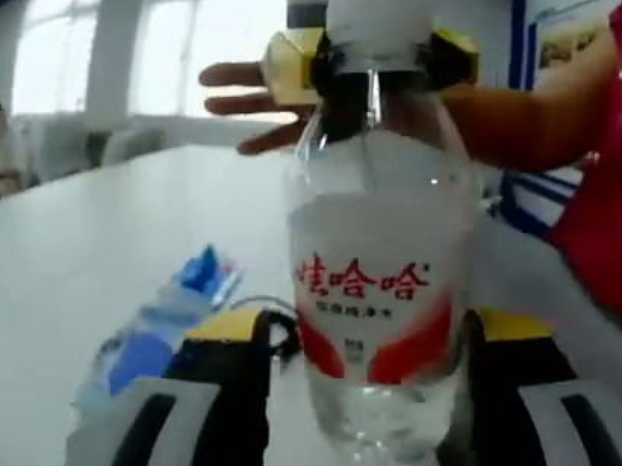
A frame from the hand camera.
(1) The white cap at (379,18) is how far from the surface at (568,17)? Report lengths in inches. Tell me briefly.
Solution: That's roughly 85.4 inches.
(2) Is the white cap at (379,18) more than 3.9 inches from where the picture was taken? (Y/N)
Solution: N
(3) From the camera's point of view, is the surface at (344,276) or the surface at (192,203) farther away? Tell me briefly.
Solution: The surface at (192,203) lies farther out.
